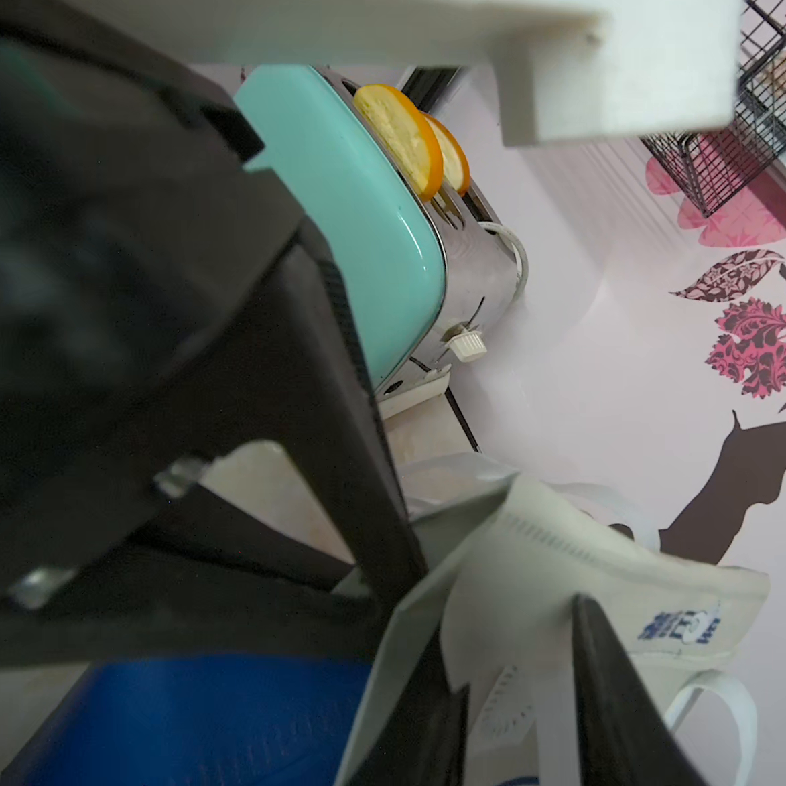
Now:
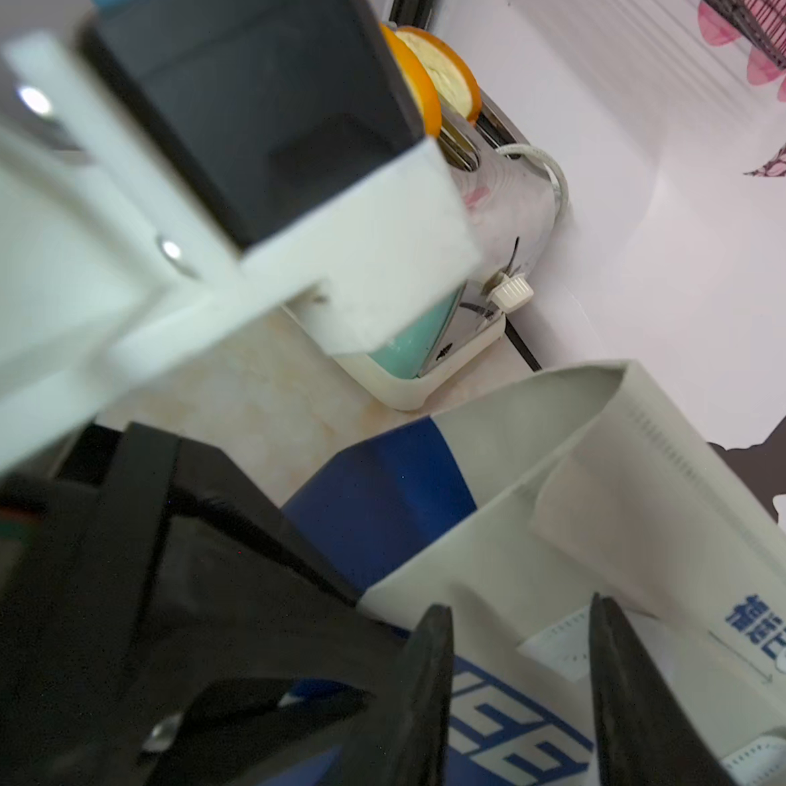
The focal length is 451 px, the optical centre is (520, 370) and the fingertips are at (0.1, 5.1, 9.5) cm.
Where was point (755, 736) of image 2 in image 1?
[678, 690]
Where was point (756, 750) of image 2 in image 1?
[686, 693]
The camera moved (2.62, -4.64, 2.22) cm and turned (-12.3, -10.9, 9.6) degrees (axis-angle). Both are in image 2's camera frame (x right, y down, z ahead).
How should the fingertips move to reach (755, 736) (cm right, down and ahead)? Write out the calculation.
Match in image 1: (678, 690)
Lens distortion: small
With the camera's turn undone = (678, 690) rotated by (12.3, 10.9, -9.6) degrees = (801, 549)
Parallax in y = 549 - 736 = -187 px
Pixels from centre = 549 - 370 = 179 px
Depth = (focal length * move down - pixels from centre * move ahead) / parallax = (451 * (-4.64) - 179 * 2.22) / (-187) = (-2092.64 - 397.38) / (-187) = -2490.02 / (-187) = 13.3 cm
Right of the camera ~ 7.0 cm
Down from the camera ~ 10.1 cm
Offset = (right, down, depth) - fingertips = (7.0, 10.1, 13.3) - (0.1, 5.1, 9.5) = (6.9, 5.0, 3.8) cm
Between the fingers? no
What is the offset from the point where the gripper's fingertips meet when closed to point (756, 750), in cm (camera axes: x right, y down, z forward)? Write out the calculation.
Match in image 1: (686, 693)
Lens distortion: small
With the camera's turn undone = (686, 693) rotated by (12.3, 10.9, -9.6) degrees = (810, 551)
Parallax in y = 551 - 750 = -199 px
Pixels from centre = 551 - 370 = 181 px
Depth = (focal length * move down - pixels from centre * move ahead) / parallax = (451 * (-4.64) - 181 * 2.22) / (-199) = (-2092.64 - 401.82) / (-199) = -2494.46 / (-199) = 12.5 cm
Right of the camera ~ 6.6 cm
Down from the camera ~ 9.8 cm
Offset = (right, down, depth) - fingertips = (6.6, 9.8, 12.5) - (0.1, 5.1, 9.5) = (6.5, 4.7, 3.0) cm
Between the fingers? no
